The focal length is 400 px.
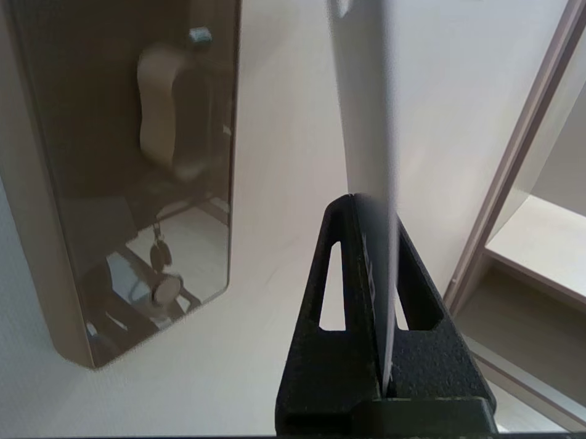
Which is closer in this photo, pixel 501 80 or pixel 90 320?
pixel 90 320

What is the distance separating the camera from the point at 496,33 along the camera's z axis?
0.44 metres

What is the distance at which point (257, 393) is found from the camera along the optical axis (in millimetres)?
338

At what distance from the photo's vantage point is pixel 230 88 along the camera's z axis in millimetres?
148

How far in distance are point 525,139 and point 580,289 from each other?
0.40 metres

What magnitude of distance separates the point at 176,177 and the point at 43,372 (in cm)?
9.8

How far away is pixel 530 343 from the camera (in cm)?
117.4

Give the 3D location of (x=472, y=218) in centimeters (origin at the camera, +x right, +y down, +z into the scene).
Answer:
(40.0, -0.2, 86.4)

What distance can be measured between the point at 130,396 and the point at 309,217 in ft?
0.48

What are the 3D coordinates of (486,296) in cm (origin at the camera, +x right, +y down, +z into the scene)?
(66.1, 26.4, 131.2)

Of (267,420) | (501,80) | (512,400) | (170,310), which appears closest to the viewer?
(170,310)

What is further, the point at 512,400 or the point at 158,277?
the point at 512,400

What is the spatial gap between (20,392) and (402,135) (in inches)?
12.13

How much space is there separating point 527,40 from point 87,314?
2.171ft

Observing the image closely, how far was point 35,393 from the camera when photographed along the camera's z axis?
166 mm

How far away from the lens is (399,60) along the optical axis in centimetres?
28.1

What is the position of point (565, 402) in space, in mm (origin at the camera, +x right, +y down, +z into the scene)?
(750, 503, 1027)

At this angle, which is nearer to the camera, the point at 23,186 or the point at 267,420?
the point at 23,186

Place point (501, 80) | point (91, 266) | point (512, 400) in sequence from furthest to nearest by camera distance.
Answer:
point (512, 400), point (501, 80), point (91, 266)

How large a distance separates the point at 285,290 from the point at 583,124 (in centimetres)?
121.2

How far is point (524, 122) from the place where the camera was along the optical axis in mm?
804

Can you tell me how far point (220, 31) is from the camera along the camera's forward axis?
0.13 meters

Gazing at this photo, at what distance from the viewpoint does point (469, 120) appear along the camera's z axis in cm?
50.3
